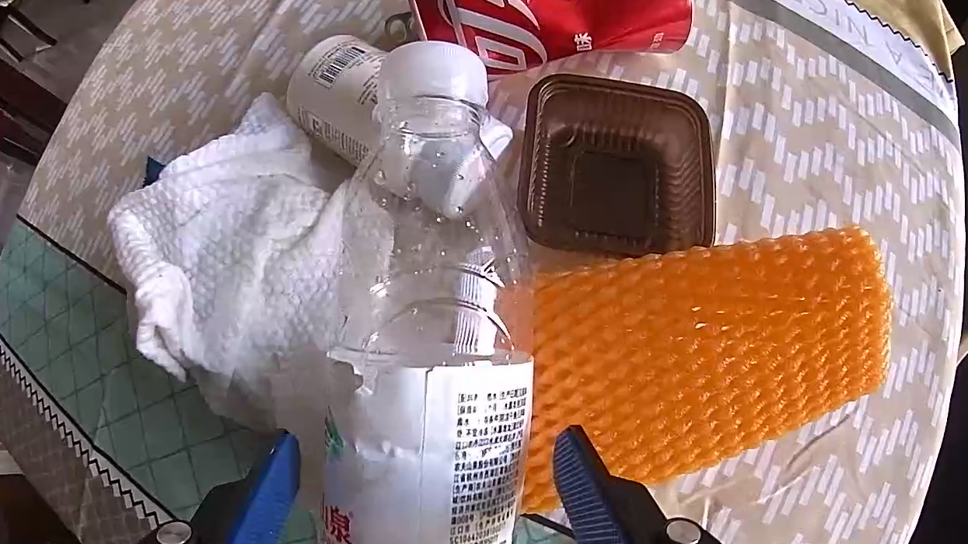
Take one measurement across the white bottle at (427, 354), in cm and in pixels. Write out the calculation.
Physical span ≈ 4.7 cm
Edge pixels: (335, 348), (531, 361)
Span in pixels = √((531 − 335)² + (361 − 348)²) = 196 px
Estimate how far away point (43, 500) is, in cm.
21.7
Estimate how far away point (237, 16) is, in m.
0.243
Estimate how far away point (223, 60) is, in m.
0.237
